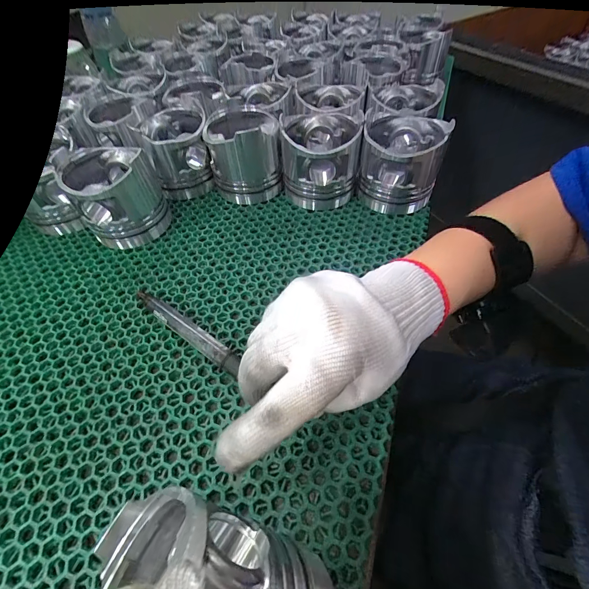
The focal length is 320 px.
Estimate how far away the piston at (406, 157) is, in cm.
37.8
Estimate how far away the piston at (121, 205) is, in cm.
35.9
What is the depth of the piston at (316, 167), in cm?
38.8
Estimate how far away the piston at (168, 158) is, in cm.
41.5
